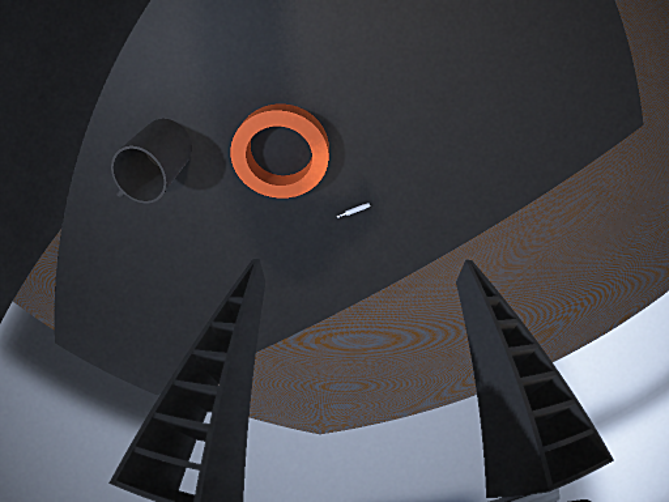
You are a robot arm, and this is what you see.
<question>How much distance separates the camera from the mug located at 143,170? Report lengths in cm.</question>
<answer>Estimated at 31.8 centimeters.</answer>
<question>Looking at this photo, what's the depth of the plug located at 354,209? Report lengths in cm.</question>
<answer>39.6 centimeters or so.</answer>
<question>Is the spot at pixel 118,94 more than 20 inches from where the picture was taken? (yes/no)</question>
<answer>No.</answer>
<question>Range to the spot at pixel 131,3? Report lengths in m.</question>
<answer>Roughly 0.447 meters from the viewpoint.</answer>
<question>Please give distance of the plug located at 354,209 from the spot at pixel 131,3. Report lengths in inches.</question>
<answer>Looks like 30.8 inches.</answer>
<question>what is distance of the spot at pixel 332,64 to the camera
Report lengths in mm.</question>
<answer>Roughly 269 millimeters from the viewpoint.</answer>
